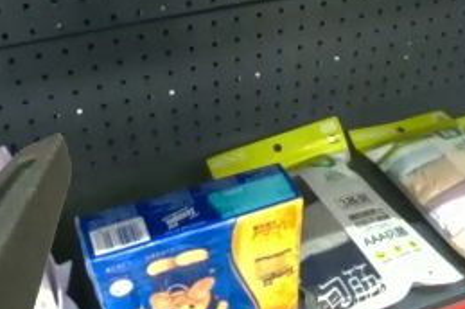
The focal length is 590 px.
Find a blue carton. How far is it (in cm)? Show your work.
Pixel: (189, 268)
Edges: (98, 297), (300, 228)
Size in the image = √((300 - 98)² + (297 - 228)²) = 213 px
Physical size ≈ 15.7 cm
Distance from the camera = focal length · physical size / size in the image = 590 · 15.7 / 213 = 43.5 cm
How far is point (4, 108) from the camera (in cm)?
55.0
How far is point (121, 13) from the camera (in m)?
0.534
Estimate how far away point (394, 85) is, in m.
0.703
